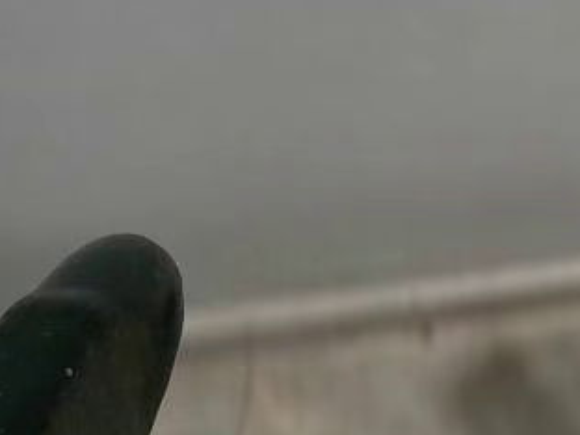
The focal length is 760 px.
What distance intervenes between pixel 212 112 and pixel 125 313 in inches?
12.98

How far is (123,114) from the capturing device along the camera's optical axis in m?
0.402

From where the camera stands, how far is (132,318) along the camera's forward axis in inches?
3.37

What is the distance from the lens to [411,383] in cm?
72.2

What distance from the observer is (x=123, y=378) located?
8.2 centimetres

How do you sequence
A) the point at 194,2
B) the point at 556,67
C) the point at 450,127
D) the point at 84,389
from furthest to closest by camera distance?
the point at 450,127, the point at 556,67, the point at 194,2, the point at 84,389

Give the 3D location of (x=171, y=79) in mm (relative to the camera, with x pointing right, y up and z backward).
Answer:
(-57, 68, -380)

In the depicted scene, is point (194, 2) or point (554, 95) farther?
point (554, 95)

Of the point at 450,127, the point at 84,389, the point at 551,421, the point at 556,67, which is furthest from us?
the point at 551,421

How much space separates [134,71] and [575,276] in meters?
0.451

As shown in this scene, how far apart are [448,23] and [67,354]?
0.319 meters

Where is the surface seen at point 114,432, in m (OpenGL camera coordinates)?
(-0.018, -0.022, -0.080)

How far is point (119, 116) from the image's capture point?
0.403 m

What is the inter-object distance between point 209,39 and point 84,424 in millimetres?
301

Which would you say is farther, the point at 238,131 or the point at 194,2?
the point at 238,131

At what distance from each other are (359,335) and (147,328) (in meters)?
0.643

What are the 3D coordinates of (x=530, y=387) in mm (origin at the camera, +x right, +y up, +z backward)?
(230, -163, -702)

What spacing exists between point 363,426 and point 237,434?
0.121m

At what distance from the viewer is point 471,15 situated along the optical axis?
352 mm

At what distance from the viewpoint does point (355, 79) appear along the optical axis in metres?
0.389

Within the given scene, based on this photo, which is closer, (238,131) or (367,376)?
(238,131)

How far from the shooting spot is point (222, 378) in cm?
75.5

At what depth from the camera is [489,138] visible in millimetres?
449
